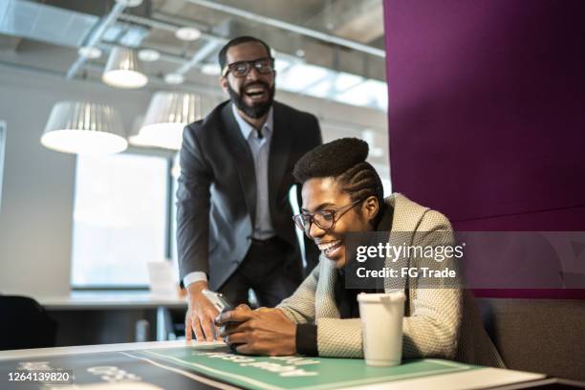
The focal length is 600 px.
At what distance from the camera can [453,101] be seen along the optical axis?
195cm

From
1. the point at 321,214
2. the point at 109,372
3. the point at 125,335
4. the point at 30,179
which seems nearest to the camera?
the point at 109,372

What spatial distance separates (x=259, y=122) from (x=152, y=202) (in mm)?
6005

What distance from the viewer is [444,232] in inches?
53.2

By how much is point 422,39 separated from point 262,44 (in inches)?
22.7

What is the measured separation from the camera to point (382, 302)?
101cm

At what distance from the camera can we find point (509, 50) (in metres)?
1.76

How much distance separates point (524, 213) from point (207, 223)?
1057mm

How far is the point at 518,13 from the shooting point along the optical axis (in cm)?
174

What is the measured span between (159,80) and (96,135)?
11.0 feet

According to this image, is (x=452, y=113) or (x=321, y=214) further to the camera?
(x=452, y=113)

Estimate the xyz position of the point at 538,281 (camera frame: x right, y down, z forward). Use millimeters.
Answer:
(677, 238, 1650)

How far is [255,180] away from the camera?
2.17m

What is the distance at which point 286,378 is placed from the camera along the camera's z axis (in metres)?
0.91

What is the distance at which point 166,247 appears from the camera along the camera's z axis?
25.9 feet

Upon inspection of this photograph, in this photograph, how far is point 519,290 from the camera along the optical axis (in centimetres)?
170

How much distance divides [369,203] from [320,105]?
751cm

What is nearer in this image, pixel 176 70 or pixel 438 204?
pixel 438 204

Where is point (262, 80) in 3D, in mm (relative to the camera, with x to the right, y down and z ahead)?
(-108, -411, 2156)

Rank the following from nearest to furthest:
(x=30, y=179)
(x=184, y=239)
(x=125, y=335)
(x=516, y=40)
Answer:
(x=516, y=40)
(x=184, y=239)
(x=125, y=335)
(x=30, y=179)

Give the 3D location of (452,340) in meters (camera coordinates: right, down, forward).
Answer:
(0.31, 0.28, 1.16)

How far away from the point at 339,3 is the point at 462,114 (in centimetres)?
428

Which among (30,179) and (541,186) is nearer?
(541,186)
